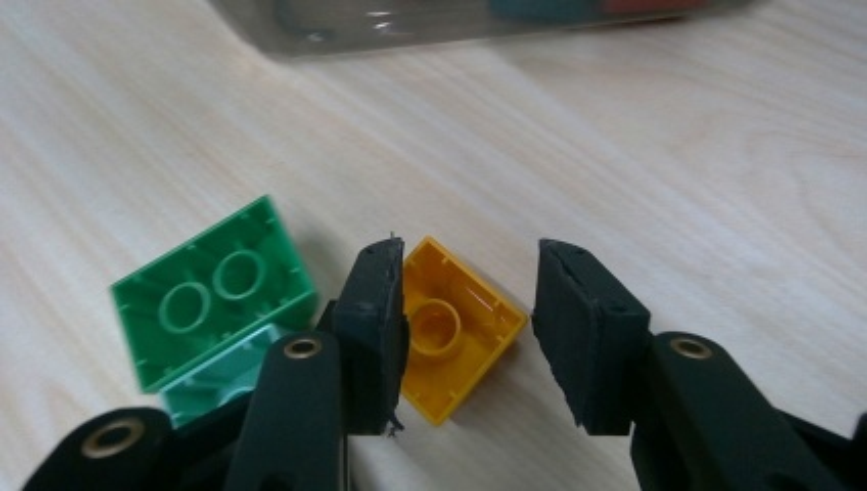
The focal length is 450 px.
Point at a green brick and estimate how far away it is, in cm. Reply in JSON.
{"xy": [227, 285], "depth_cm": 11.6}
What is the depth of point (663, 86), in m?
0.14
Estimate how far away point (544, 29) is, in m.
0.15
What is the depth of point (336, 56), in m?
0.16
